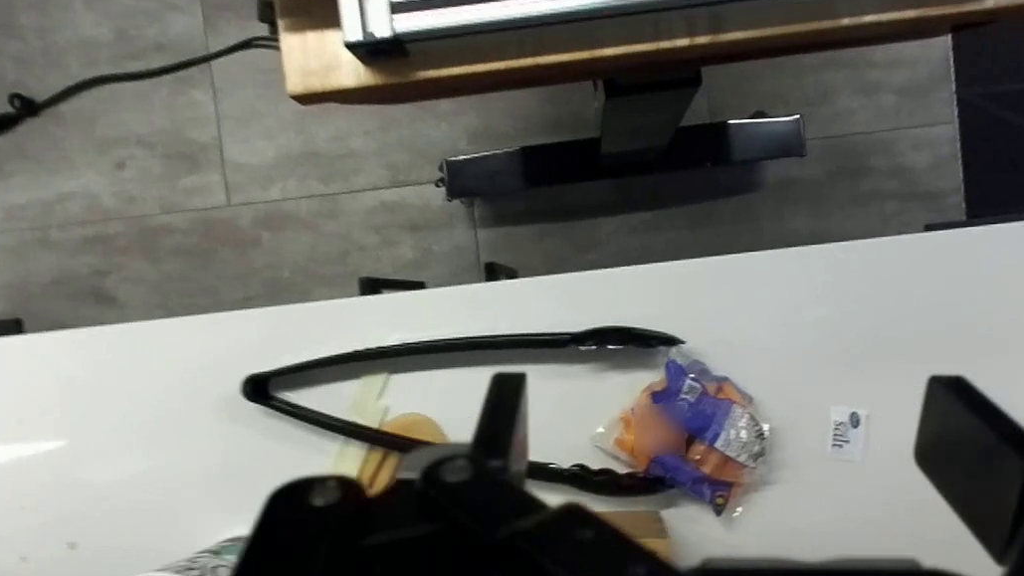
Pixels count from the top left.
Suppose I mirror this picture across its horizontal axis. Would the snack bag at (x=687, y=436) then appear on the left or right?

right

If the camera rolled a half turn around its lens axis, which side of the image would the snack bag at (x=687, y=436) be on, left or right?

left

